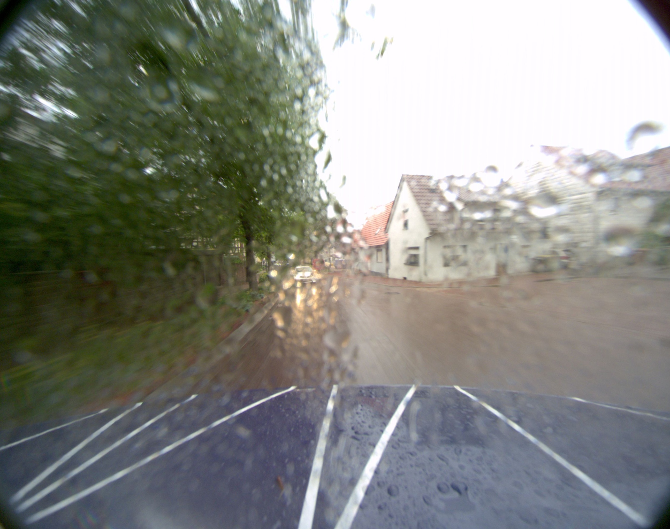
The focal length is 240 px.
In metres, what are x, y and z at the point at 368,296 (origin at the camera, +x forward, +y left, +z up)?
(11.08, -1.54, -1.40)

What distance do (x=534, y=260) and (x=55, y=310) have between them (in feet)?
69.2

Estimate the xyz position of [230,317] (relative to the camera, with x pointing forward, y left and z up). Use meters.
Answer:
(6.18, 2.79, -1.33)

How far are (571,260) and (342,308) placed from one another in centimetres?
1693

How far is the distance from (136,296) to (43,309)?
2.53m

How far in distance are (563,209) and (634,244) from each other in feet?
17.2

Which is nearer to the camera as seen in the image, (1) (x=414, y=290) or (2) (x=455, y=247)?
(1) (x=414, y=290)

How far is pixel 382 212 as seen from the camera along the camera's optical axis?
27239mm

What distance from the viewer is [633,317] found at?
5.89m

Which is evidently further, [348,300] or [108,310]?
[348,300]

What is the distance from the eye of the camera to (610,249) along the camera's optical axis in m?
16.8

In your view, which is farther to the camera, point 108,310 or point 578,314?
point 108,310

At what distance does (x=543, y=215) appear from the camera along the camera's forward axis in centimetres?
1859

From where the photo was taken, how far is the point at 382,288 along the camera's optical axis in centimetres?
1439

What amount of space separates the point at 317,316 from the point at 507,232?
1344 cm

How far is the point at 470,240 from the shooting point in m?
14.1

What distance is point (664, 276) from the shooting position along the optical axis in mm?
12546

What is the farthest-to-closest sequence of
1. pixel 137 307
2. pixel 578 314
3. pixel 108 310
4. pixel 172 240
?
pixel 172 240 → pixel 137 307 → pixel 108 310 → pixel 578 314

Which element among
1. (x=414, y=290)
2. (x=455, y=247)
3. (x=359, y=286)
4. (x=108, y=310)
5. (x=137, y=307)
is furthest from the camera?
(x=359, y=286)

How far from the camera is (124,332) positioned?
6.24 m

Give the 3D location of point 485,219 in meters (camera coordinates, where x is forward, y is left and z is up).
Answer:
(14.23, -9.04, 2.87)

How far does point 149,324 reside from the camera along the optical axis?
23.1 feet

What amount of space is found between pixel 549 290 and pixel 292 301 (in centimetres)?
1166
